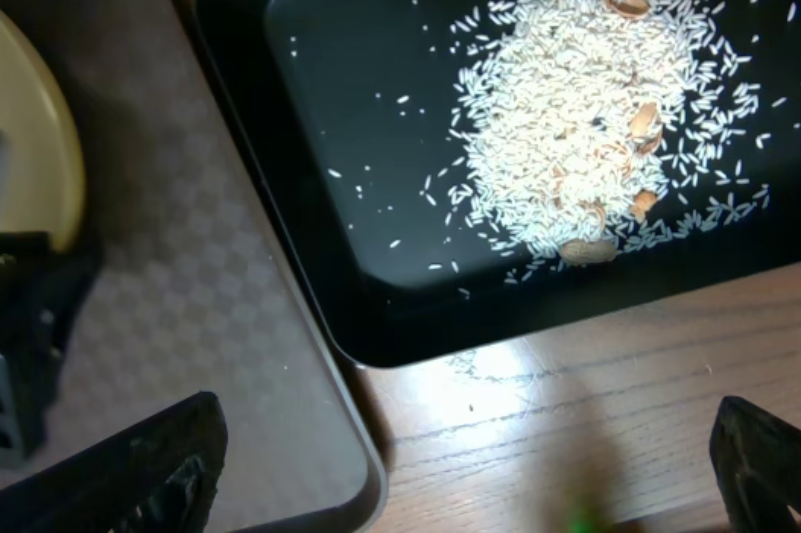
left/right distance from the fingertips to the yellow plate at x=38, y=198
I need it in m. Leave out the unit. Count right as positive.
-0.223
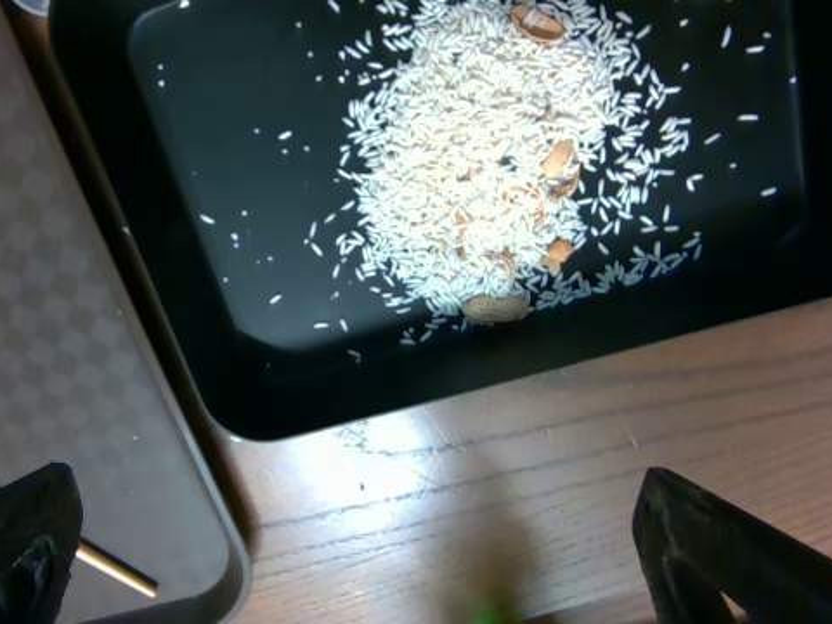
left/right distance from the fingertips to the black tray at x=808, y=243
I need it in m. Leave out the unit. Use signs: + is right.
+0.193
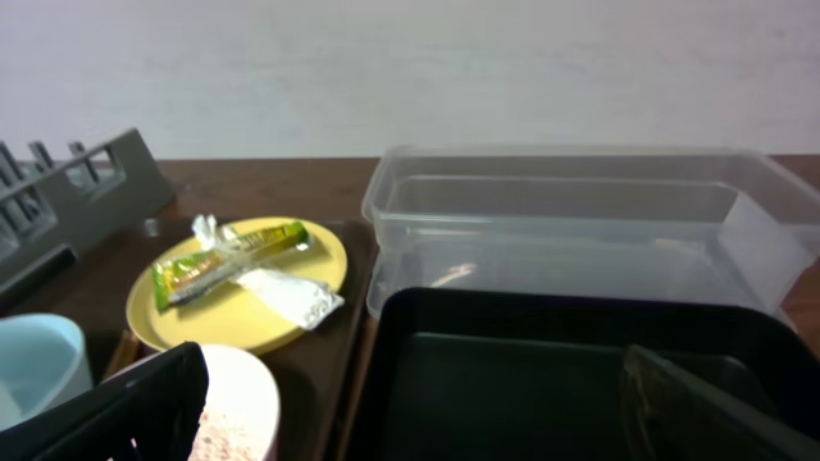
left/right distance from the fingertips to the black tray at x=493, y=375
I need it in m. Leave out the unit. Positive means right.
+0.061
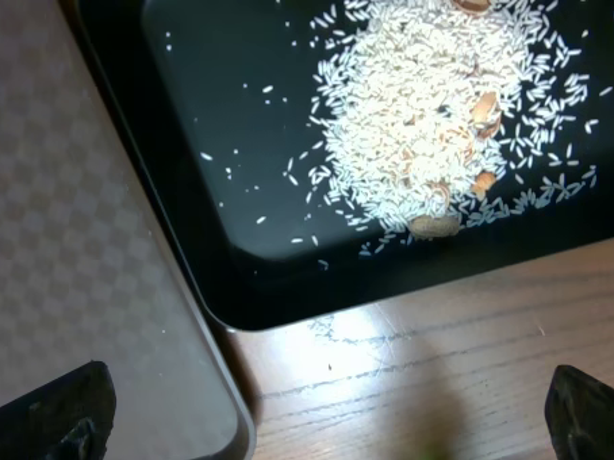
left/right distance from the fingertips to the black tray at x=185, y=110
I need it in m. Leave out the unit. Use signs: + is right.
-0.076
